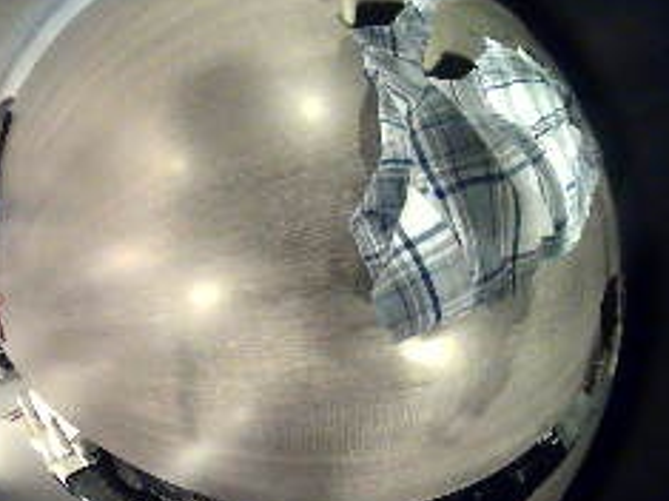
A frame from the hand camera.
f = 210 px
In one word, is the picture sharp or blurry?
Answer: Blurry
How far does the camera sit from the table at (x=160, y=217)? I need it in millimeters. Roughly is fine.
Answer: about 111 mm
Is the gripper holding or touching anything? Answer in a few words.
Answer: Nothing that can be seen
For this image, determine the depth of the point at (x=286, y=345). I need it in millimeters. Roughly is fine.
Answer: about 117 mm
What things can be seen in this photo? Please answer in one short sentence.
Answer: A crumpled plaid cloth lies on a shiny brownish-grey surface, with some dark and pale items around the edges.
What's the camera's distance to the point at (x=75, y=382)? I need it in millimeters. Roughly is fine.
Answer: about 99 mm
